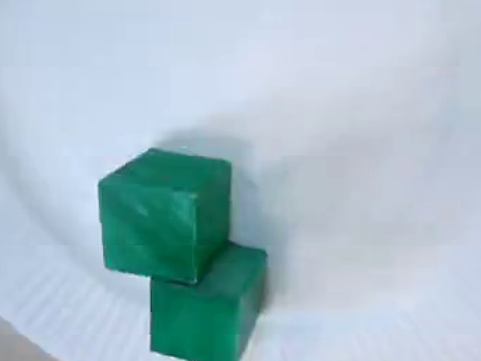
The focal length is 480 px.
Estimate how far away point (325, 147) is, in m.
0.128
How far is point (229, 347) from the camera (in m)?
0.127
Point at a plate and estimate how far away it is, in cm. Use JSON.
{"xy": [453, 71], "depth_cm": 11.5}
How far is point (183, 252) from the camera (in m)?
0.120
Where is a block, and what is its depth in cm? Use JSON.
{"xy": [165, 201], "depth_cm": 11.6}
